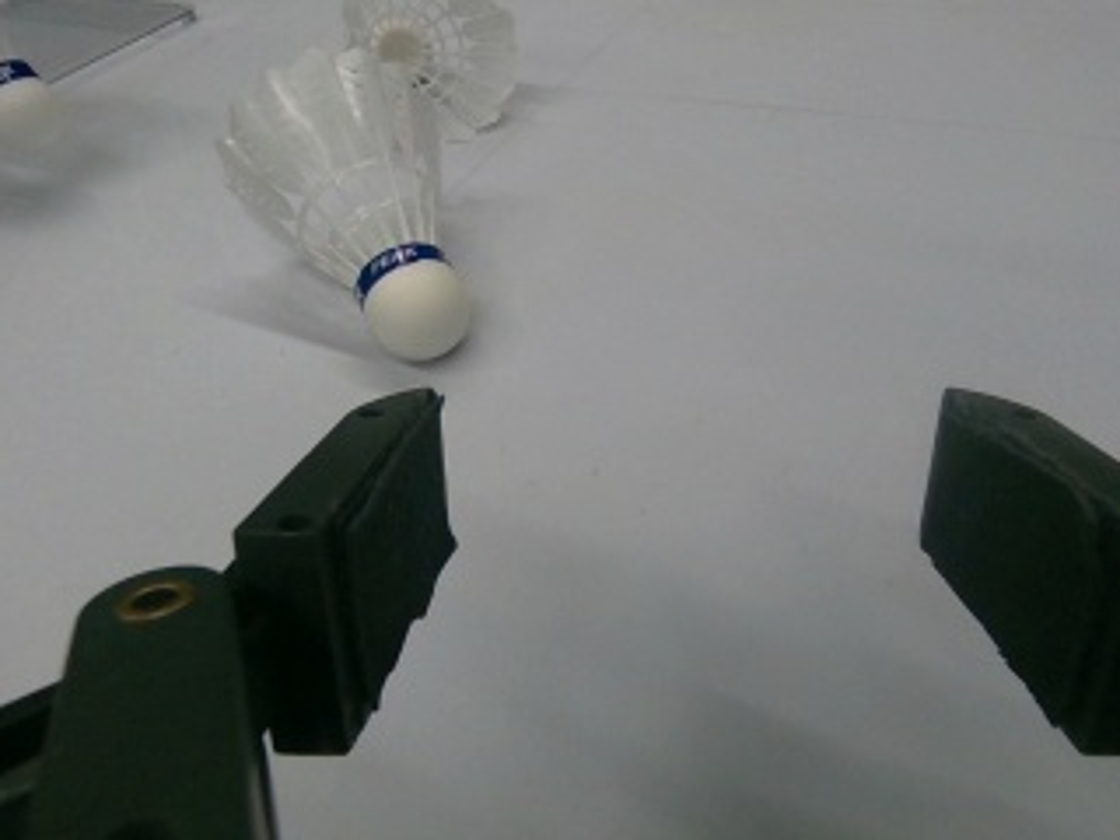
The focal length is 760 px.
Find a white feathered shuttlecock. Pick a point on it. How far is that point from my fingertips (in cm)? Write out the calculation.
Where the fingertips would meet: at (685, 464), depth ≈ 11.2 cm
White feathered shuttlecock: at (330, 148), depth ≈ 19.1 cm
Ahead = object depth - fingertip depth = 19.1 - 11.2 = 7.9 cm
Right of the fingertips ≈ -8.3 cm
Down from the fingertips ≈ -7.5 cm
Distance = √(ahead² + right² + down²) = √(7.9² + (-8.3)² + (-7.5)²) = 13.7 cm
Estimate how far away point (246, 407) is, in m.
0.19
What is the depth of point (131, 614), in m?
0.06
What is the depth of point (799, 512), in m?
0.15
